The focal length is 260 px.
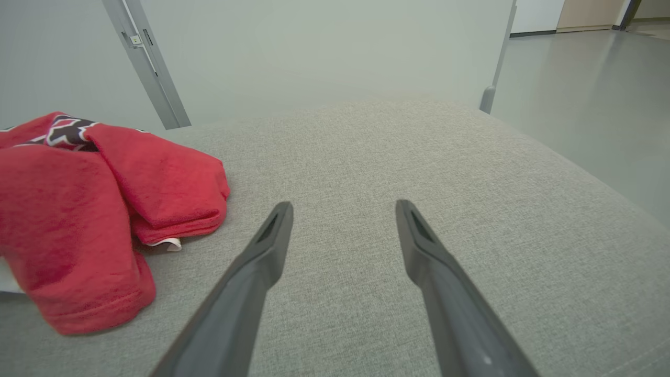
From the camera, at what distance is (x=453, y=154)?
0.306 m

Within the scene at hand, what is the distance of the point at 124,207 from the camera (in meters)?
0.184

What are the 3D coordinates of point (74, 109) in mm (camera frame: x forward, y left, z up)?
(644, 677, 205)

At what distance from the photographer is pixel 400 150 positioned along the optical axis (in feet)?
1.034

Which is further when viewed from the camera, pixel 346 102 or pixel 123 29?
pixel 123 29

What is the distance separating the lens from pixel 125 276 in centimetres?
16.6

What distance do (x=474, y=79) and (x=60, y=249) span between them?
101.0 cm

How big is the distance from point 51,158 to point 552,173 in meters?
0.436

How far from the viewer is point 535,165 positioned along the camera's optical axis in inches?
11.21

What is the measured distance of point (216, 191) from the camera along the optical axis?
23.4cm

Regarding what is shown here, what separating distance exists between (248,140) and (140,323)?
0.803 feet

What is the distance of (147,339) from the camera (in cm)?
16.6

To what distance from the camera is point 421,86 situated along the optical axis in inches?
31.99

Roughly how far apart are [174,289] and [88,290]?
0.050 metres

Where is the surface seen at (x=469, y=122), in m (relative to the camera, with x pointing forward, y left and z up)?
(0.378, -0.199, 0.096)

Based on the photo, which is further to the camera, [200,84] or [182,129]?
[200,84]

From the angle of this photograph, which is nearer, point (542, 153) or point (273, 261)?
point (273, 261)
